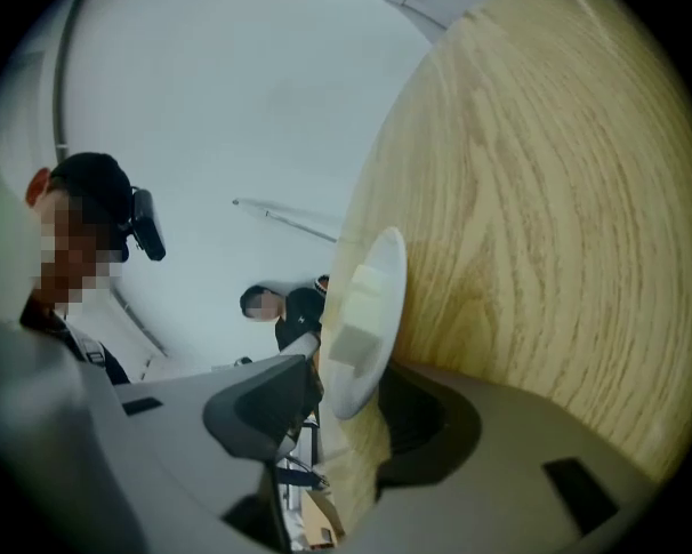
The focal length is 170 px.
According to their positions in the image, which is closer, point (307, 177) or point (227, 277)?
point (307, 177)

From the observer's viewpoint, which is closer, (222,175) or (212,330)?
(222,175)

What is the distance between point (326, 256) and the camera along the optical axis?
3.134 feet

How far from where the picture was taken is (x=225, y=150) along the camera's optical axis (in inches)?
21.71

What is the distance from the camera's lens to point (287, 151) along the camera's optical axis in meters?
0.593

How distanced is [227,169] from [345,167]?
0.520 meters

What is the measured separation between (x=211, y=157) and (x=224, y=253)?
0.530 meters

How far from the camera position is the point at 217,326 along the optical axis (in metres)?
1.415

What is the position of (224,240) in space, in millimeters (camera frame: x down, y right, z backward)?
(-202, -676, -846)

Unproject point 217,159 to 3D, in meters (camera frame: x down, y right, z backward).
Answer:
(-0.511, -0.560, -0.571)

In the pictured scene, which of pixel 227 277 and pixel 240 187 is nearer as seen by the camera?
pixel 240 187

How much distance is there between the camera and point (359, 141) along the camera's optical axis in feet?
1.909

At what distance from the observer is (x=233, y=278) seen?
1033 millimetres

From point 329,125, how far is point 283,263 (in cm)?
72.6

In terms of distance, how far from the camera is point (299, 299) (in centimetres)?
102.4

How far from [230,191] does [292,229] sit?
354 millimetres

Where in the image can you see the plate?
(392, 257)

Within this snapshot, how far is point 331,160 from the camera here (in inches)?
24.82
